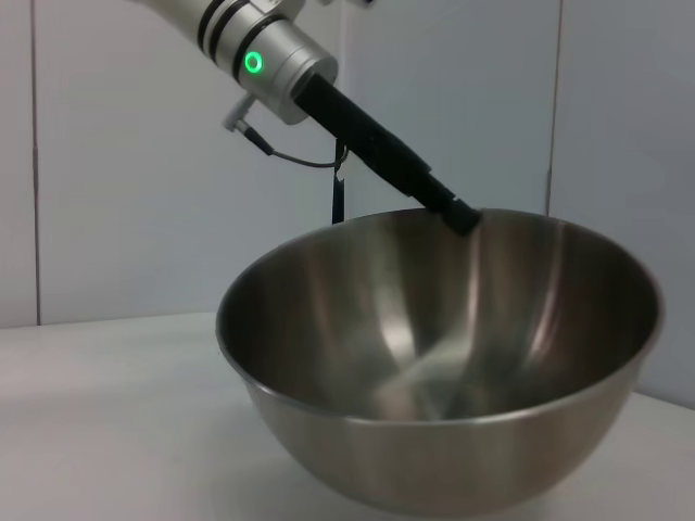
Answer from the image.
- At what distance from the camera does the desk at (98, 424) appear (centimeters)? Roughly is fine. Digits only.
= 48
- At what distance from the camera does point (445, 330) appear (centimeters)? Roughly is fine. Digits only.
= 43
- Give me the range from the camera to point (53, 77). Report lengths in centimeters. Roughly is fine. Digits only.
= 74
- How far apart are the desk at (98, 424) and point (116, 72) in real space, point to point (centimeters)? Roughly is fine. Digits only.
= 46
- Depth of point (386, 365) from the viewer (centimeters)? Roughly is fine. Digits only.
= 42
- Is point (116, 72) nearer than 30 cm to the camera or not? True or false?
= false
- Please report the distance between the lens and point (154, 87). Report lengths in centimeters. Roughly is fine. Digits only.
= 81
